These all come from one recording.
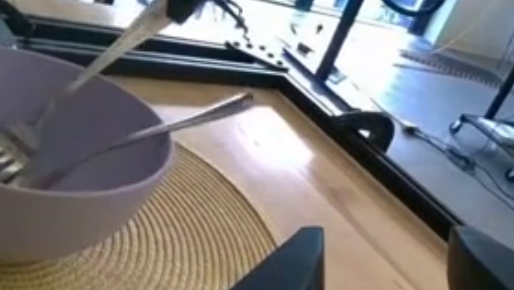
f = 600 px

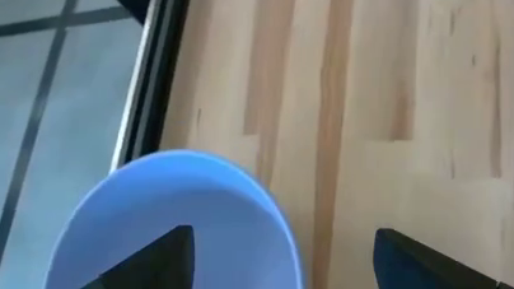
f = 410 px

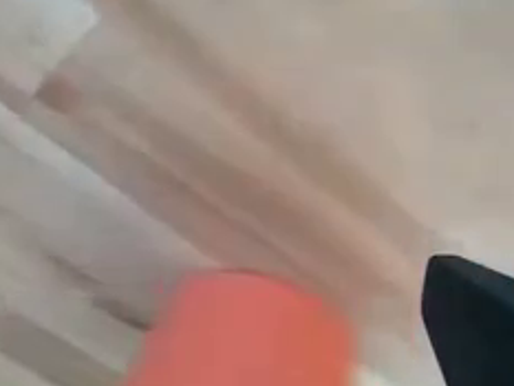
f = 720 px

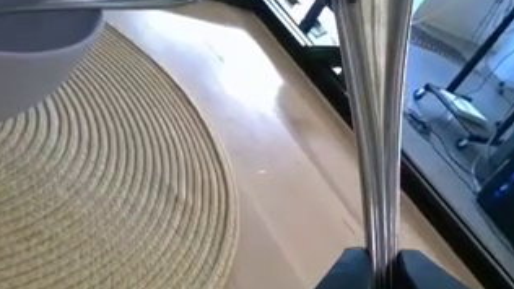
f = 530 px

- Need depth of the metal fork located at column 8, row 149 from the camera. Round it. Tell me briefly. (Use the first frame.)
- 39 centimeters.
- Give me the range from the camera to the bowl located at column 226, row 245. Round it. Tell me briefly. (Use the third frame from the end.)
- Estimated at 24 centimeters.
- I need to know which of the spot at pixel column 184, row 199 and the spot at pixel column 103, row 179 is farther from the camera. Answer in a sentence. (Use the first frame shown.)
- That's the spot at pixel column 184, row 199.
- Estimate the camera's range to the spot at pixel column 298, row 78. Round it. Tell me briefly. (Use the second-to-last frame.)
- Estimated at 14 centimeters.
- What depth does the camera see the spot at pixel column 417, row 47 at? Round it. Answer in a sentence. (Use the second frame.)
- It's 26 centimeters away.
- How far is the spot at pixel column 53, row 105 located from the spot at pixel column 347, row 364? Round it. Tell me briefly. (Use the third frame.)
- About 10 centimeters.
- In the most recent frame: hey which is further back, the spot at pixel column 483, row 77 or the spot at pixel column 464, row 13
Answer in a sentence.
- The spot at pixel column 464, row 13 is further away.
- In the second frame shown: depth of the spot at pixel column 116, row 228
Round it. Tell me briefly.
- Roughly 24 centimeters from the viewpoint.
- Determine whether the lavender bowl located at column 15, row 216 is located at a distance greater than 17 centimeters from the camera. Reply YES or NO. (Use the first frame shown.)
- YES
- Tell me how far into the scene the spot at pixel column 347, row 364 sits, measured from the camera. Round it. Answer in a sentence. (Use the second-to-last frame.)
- That's 20 centimeters.
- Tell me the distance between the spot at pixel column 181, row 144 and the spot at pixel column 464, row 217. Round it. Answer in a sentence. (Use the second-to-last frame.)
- It's about 6 centimeters.
